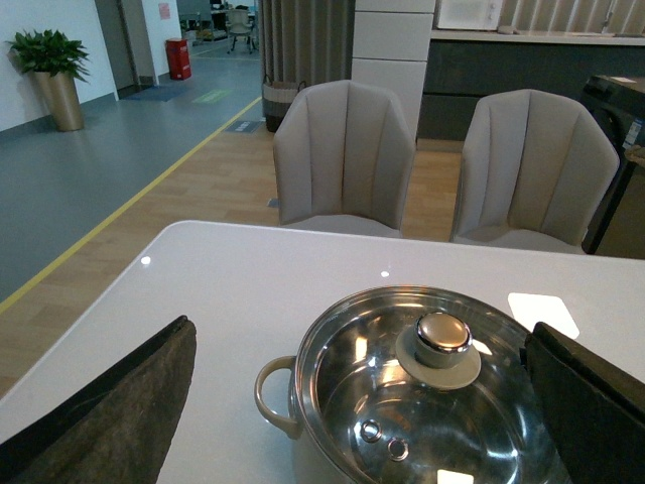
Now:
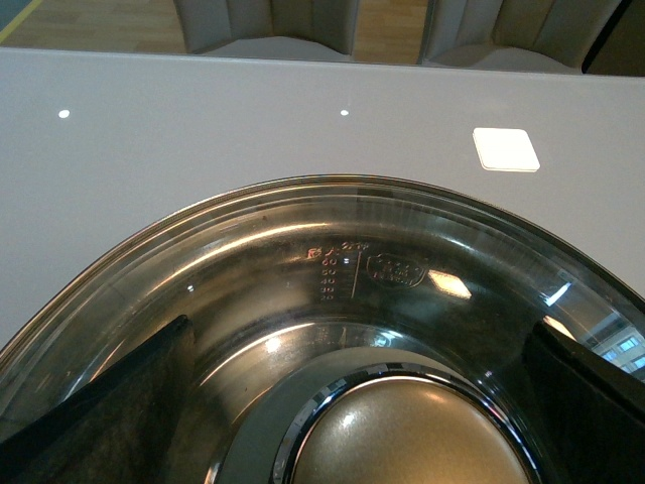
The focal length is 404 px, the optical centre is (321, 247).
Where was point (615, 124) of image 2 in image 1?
[577, 282]
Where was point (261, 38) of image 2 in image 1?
[333, 215]
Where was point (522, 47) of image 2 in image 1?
[532, 229]
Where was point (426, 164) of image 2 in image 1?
hidden
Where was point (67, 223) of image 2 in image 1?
[249, 314]
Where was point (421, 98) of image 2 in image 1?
[451, 260]
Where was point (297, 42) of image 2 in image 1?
[360, 219]
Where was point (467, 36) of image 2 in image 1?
[487, 220]
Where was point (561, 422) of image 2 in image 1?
on the gripper
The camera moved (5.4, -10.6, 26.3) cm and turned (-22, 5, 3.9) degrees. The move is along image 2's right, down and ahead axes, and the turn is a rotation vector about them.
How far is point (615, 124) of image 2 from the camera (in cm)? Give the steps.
In image 1: (577, 282)
Lens distortion: small
With the camera's turn undone = (577, 282) rotated by (22, -5, -3.9) degrees = (537, 109)
Shift in x = 537 - 615 = -78 px
Pixels from centre = 537 - 321 = 216 px
Depth = (focal length × move right - pixels from centre × move ahead) / shift = (404 × 5.4 - 216 × 26.3) / (-78) = (2181.6 - 5680.8) / (-78) = -3499.2 / (-78) = 44.9 cm
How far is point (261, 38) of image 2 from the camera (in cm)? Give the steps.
In image 1: (333, 215)
Lens distortion: small
With the camera's turn undone = (333, 215) rotated by (22, -5, -3.9) degrees = (288, 46)
Shift in x = 288 - 261 = 27 px
Pixels from centre = 288 - 321 = -33 px
Depth = (focal length × move right - pixels from centre × move ahead) / shift = (404 × 5.4 - (-33) × 26.3) / 27 = (2181.6 - (-867.9)) / 27 = 3049.5 / 27 = 112.9 cm
